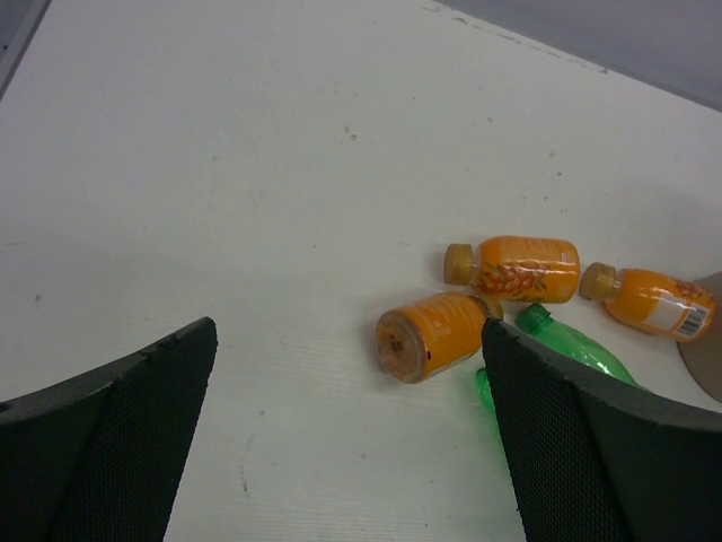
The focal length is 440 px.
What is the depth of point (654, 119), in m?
0.626
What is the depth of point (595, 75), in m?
0.615
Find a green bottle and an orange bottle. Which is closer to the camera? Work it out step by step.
Green bottle: at (560, 338), depth ≈ 42.6 cm
Orange bottle: at (432, 333), depth ≈ 34.2 cm
Compare the depths: 34.2 < 42.6
Closer to the camera: orange bottle
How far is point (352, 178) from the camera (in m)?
0.447
